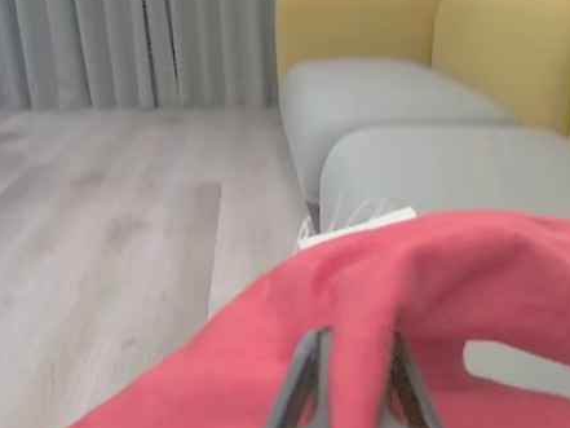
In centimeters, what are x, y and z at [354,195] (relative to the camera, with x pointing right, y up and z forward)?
(12.3, 2.9, 110.3)

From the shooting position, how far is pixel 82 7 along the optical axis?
3.31m

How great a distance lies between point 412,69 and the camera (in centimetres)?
224.4

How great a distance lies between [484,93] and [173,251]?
3.522 ft

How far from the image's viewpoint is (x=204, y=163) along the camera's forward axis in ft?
8.01

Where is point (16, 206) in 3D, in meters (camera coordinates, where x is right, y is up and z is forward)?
(-0.820, 0.016, 2.054)

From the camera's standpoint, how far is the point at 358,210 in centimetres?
103.0

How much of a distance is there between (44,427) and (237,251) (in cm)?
72.9

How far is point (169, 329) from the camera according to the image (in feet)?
4.30

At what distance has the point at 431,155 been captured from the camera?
1179mm

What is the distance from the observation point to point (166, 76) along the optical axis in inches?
135.44

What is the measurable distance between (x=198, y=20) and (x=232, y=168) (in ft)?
4.27

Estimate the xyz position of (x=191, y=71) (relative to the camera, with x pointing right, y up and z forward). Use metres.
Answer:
(-0.462, 0.716, 3.436)

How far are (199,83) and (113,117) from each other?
0.49 m

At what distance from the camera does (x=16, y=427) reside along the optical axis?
3.387 ft

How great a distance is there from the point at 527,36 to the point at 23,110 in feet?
8.57

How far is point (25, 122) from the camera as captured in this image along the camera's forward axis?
3145 millimetres
